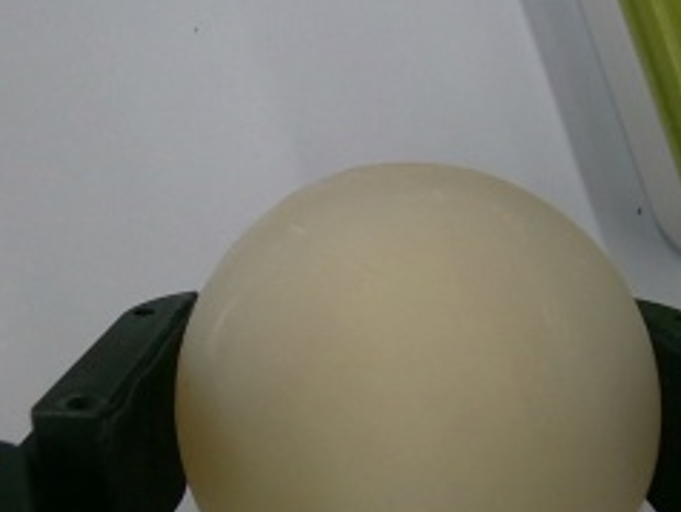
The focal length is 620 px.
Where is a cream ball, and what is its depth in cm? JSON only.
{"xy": [416, 401], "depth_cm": 7.0}
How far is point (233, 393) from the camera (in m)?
0.074
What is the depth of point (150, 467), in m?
0.074
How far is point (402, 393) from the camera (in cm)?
7.0
